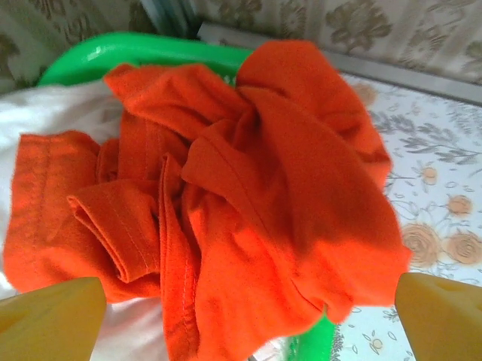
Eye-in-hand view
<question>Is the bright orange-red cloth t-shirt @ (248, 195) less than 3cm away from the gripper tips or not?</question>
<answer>No.</answer>
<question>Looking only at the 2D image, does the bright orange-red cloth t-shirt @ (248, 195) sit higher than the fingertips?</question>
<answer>Yes.</answer>
